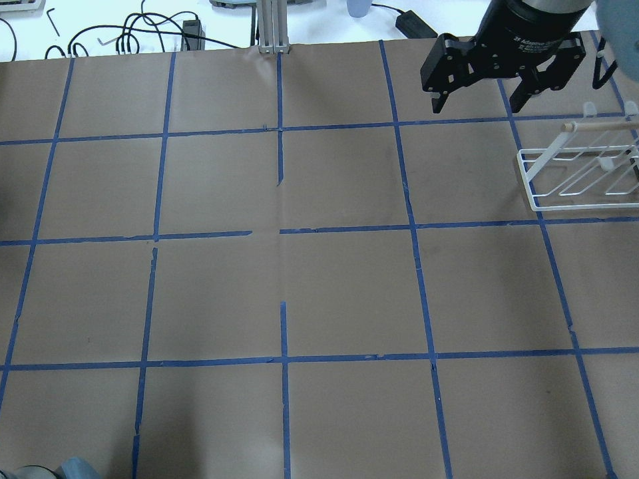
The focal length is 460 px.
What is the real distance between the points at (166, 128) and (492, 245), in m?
0.69
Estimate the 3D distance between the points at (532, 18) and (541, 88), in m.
0.13
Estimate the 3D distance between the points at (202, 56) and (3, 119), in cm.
46.8
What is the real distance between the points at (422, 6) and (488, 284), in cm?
79.5
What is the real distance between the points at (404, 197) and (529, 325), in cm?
31.2
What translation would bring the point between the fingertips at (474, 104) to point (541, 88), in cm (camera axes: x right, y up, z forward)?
5.0, 0.3, -5.1
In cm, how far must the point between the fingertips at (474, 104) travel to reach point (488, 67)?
9.1
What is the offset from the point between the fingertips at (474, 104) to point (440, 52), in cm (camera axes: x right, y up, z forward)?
-7.2, 2.8, -8.5
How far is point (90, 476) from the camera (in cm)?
54.8
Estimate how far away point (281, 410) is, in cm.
75.3
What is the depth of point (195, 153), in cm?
97.1
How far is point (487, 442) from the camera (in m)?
0.72
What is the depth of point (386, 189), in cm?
90.8
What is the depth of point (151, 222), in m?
0.91
